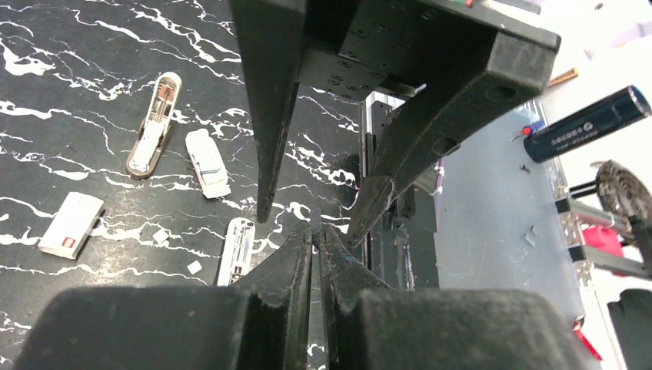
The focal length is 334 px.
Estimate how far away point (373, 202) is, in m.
0.16
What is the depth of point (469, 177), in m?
0.62
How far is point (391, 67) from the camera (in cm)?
13.3
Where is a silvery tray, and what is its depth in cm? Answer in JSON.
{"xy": [153, 123], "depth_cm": 35.6}
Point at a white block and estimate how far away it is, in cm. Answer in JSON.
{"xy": [71, 224], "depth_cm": 29.0}
